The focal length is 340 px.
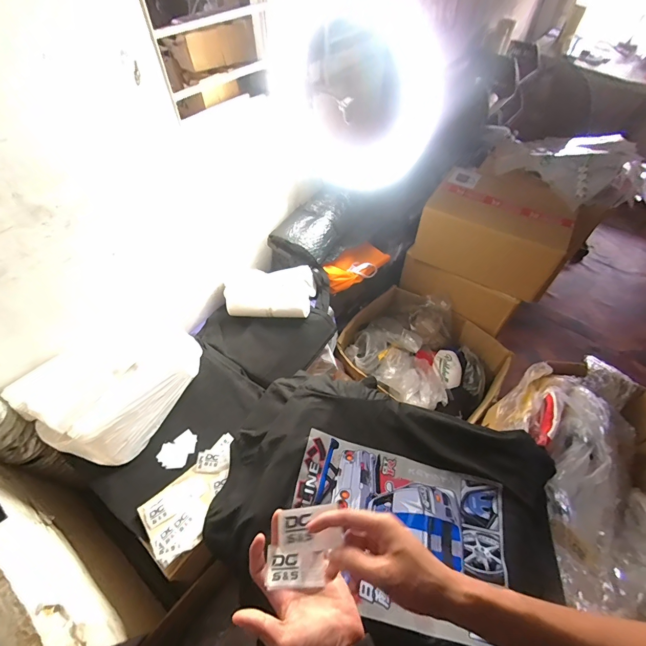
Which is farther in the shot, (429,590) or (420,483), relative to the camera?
(420,483)

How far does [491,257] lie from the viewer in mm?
1138

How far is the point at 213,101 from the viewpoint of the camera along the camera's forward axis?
1.036 metres

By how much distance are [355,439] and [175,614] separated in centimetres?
60.3

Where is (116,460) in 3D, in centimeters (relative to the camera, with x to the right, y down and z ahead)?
(-45.9, 30.6, 76.7)

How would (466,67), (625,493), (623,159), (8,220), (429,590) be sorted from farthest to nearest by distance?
(466,67), (623,159), (625,493), (8,220), (429,590)

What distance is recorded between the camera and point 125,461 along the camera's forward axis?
2.534 ft

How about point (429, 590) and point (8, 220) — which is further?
point (8, 220)

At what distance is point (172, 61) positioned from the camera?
110.8 cm

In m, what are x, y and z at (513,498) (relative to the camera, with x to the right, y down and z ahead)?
(0.384, 0.354, 0.694)

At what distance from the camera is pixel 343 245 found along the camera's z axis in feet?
4.034

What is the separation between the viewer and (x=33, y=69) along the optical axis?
22.63 inches

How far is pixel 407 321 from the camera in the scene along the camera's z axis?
4.691 ft

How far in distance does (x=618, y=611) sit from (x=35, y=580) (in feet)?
3.720

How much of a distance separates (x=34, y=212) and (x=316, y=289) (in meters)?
0.726

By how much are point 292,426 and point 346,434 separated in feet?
0.399

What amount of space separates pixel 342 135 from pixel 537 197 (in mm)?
1040

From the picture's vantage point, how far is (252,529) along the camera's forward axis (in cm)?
67.5

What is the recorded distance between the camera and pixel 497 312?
1321mm

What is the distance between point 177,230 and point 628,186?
151.2cm

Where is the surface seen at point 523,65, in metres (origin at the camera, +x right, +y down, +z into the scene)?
(1.230, -1.582, 2.114)

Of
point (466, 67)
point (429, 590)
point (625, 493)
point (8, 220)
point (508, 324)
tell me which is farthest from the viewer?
point (466, 67)

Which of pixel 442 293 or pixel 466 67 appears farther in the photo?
pixel 466 67
